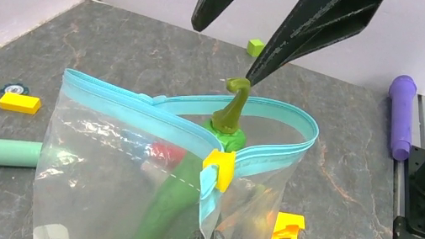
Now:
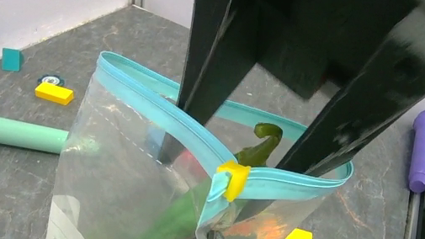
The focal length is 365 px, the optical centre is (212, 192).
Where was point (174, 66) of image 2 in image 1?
[142, 59]
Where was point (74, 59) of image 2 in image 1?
[36, 64]
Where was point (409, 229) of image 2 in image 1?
[397, 198]
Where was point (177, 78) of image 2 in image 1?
[147, 72]
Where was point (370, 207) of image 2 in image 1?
[357, 181]
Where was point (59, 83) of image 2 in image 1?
[23, 92]
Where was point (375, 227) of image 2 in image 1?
[364, 201]
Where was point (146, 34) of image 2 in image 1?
[108, 28]
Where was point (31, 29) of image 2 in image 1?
out of view
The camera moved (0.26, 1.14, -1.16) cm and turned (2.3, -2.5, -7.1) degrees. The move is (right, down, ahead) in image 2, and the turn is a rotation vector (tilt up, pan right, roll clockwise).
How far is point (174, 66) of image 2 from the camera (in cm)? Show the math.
Match in image 1: (142, 59)
Lens distortion: small
Corrected for the turn = (142, 59) rotated by (-2.3, 2.5, 7.1) degrees = (175, 70)
Disparity in y = 70 − 66 = 4 px, too small to triangulate
Depth by eye ≈ 70.8 cm
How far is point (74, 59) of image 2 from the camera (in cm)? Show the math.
Match in image 1: (36, 64)
Lens distortion: small
Corrected for the turn = (36, 64) rotated by (-2.3, 2.5, 7.1) degrees = (73, 63)
Disparity in y = 63 − 59 = 4 px, too small to triangulate
Depth by eye ≈ 65.0 cm
